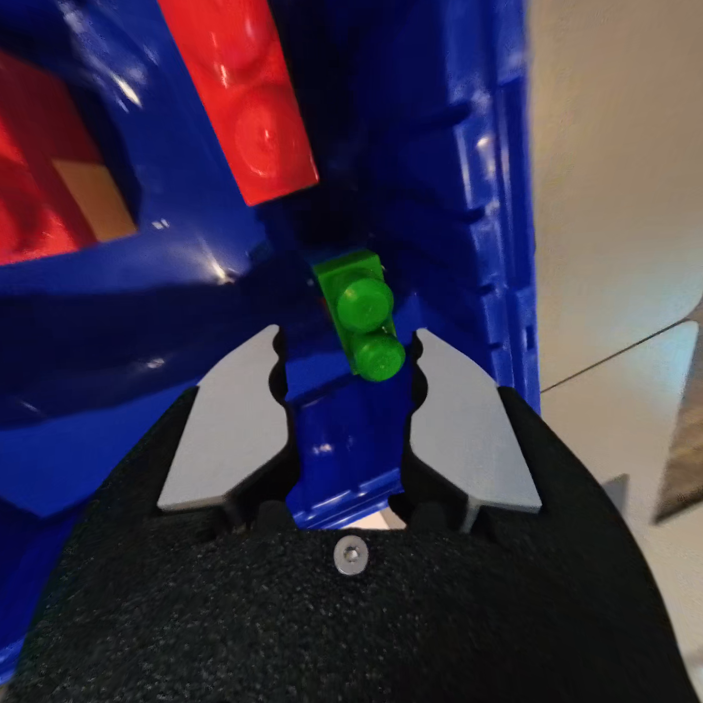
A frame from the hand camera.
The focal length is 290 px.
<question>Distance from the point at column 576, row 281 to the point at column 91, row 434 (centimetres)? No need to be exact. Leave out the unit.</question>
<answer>41</answer>
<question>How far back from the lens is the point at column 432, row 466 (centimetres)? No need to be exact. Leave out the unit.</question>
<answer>7</answer>
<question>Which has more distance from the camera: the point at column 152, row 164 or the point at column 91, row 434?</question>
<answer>point at column 91, row 434</answer>
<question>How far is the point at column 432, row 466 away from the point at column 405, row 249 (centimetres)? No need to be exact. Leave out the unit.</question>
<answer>15</answer>
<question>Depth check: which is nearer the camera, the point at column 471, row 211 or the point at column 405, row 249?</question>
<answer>point at column 471, row 211</answer>
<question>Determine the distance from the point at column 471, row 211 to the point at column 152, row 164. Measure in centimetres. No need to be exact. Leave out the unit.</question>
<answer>16</answer>
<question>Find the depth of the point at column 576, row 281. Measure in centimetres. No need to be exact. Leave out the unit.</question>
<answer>25</answer>
